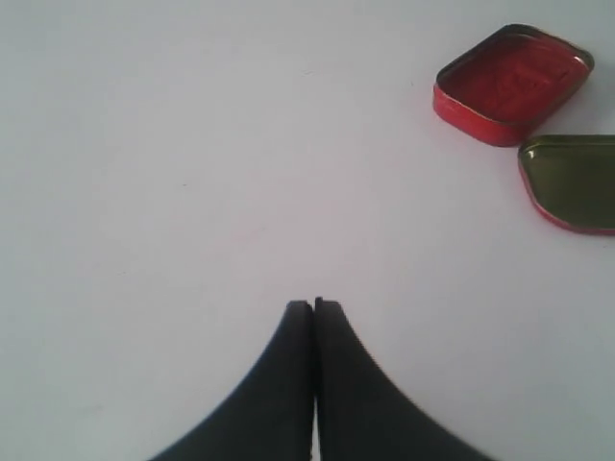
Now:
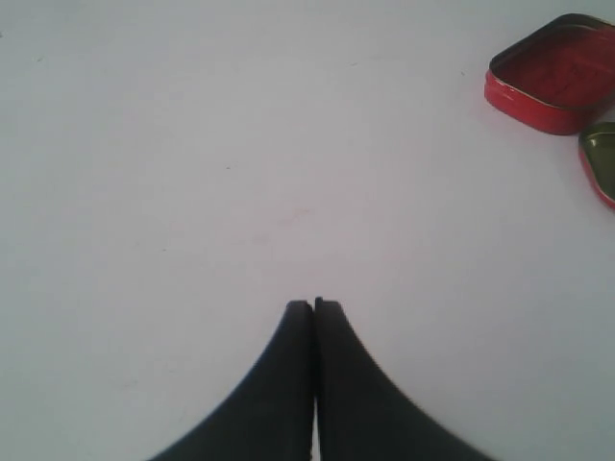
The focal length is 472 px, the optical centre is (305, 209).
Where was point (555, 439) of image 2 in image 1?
[492, 446]
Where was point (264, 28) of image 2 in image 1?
[218, 35]
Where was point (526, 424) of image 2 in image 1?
[466, 434]
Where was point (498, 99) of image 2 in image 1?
[444, 111]
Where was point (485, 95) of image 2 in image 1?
[433, 106]
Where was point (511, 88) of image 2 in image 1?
[456, 103]
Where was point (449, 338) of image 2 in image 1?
[398, 354]
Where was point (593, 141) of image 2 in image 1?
[531, 153]
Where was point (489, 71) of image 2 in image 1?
[436, 84]
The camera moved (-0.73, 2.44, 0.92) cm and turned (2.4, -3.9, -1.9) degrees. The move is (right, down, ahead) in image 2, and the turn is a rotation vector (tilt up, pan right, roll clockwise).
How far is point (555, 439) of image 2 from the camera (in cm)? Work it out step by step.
Same point in image 1: (492, 446)
Lens distortion: small
Without the rotation = (492, 446) rotated by (-2.4, 3.9, 1.9) degrees = (526, 486)
Shift in y = 486 - 439 = 47 px
Pixels from centre = 486 - 209 = 277 px
Depth = (focal length · move down - pixels from centre · move ahead) / shift = (472 · 2.44 - 277 · 0.92) / 47 = (1151.68 - 254.84) / 47 = 896.84 / 47 = 19.1 cm
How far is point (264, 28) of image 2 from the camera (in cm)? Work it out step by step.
Same point in image 1: (218, 35)
Lens distortion: small
Without the rotation = (218, 35) rotated by (-2.4, 3.9, 1.9) degrees = (257, 57)
Shift in y = 57 - 28 = 29 px
Pixels from centre = 57 - 209 = -152 px
Depth = (focal length · move down - pixels from centre · move ahead) / shift = (472 · 2.44 - (-152) · 0.92) / 29 = (1151.68 - (-139.84)) / 29 = 1291.52 / 29 = 44.5 cm
